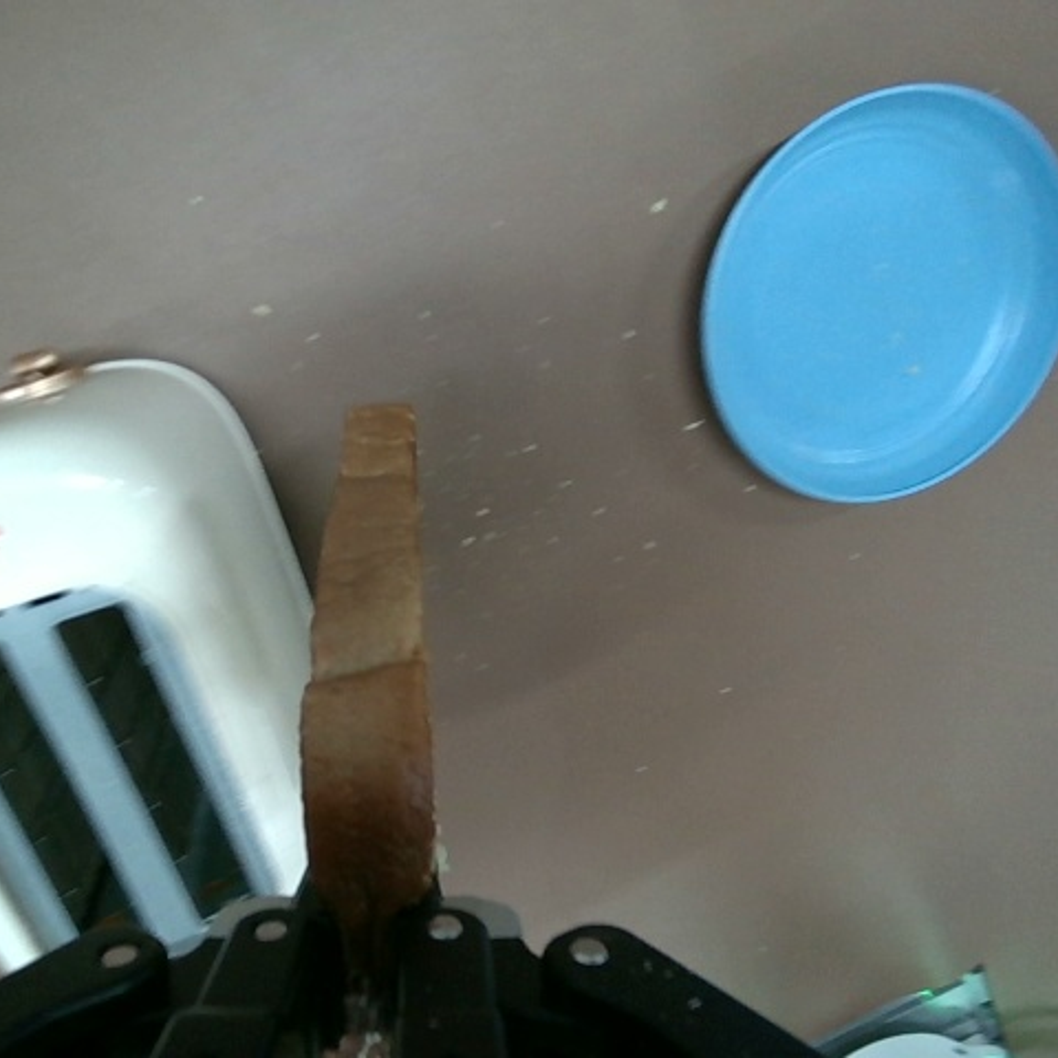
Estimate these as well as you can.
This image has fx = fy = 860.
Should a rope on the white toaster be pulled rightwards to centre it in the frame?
Yes
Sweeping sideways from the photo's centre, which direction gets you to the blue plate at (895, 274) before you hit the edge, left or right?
Right
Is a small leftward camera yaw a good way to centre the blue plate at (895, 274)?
No
